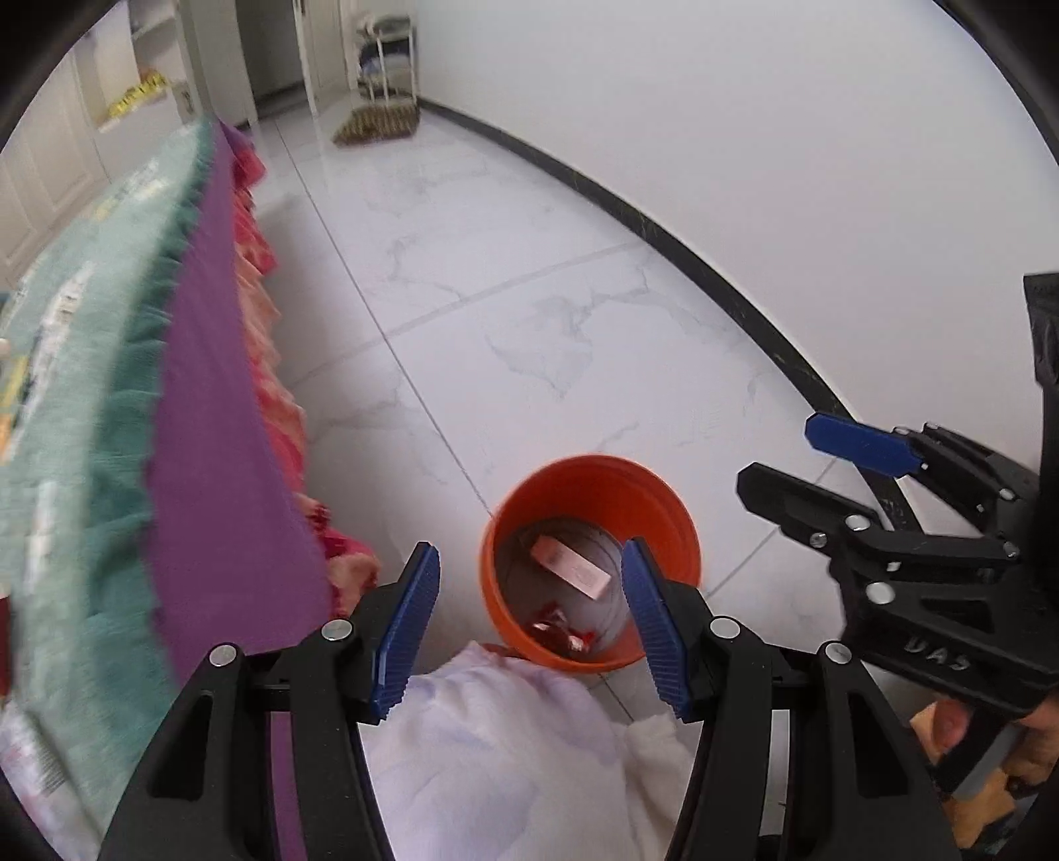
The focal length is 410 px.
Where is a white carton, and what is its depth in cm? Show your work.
Position in the image: (570, 570)
Endpoints: (534, 543), (605, 589)
Apparent span = √((605 - 534)² + (589 - 543)²) = 85 px
Real span ≈ 12.5 cm
Depth = focal length · real span / apparent span = 410 · 12.5 / 85 = 60.3 cm
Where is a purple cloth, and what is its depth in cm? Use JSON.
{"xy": [212, 464], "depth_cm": 21.7}
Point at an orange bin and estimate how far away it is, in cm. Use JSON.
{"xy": [676, 530], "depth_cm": 41.9}
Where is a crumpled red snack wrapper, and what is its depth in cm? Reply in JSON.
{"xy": [563, 633], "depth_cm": 55.5}
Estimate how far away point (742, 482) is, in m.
0.12
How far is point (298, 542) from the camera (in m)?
0.28
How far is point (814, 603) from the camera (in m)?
0.62
